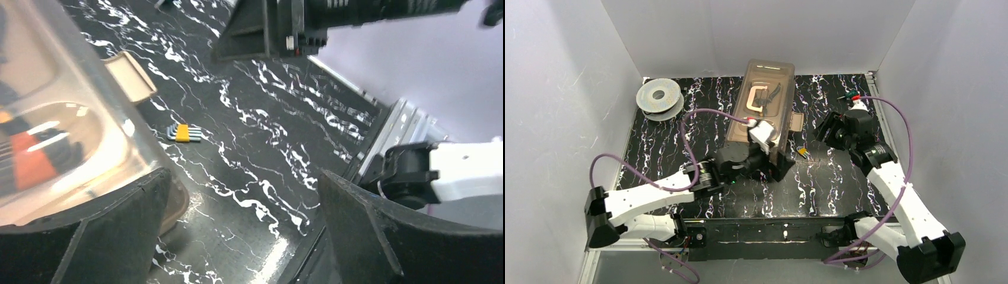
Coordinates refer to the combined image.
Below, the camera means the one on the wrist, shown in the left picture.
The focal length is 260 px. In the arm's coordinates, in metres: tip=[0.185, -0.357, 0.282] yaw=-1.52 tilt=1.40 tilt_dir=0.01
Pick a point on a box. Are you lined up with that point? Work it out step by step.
Box: pixel (59, 130)
Spot straight below the gripper: (203, 244)
Error right in the picture ≈ -0.136 m
Error up in the picture ≈ 0.053 m
Picture right, in the arm's axes = (cos(yaw), sin(yaw)) = (cos(-1.52), sin(-1.52)) = (0.051, -0.999)
Picture up, in the arm's axes = (-sin(yaw), cos(yaw)) = (0.999, 0.051)
Move = error right · picture right + error up · picture up = -0.136 · (0.051, -0.999) + 0.053 · (0.999, 0.051) = (0.046, 0.139) m
New position = tip + move = (0.185, -0.357) + (0.046, 0.139) = (0.231, -0.218) m
Length of the move = √(0.046² + 0.139²) = 0.146 m
Lined up (within 0.02 m)? 0.146 ≥ 0.02, so no
